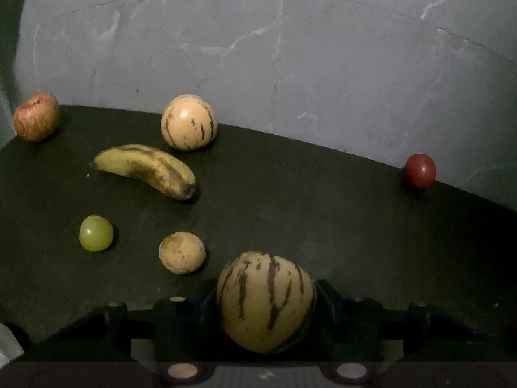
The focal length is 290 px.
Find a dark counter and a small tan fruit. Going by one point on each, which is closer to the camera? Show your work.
Dark counter: pixel (303, 212), depth ≈ 22.2 cm
Small tan fruit: pixel (182, 252), depth ≈ 16.4 cm
Depths: 16.4 < 22.2
Closer to the camera: small tan fruit
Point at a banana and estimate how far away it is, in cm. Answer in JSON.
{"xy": [146, 170], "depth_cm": 21.0}
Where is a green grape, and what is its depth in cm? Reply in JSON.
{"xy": [96, 232], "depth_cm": 17.6}
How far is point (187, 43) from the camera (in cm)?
23.8
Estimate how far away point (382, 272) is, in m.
0.19
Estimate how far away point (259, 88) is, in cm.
25.8
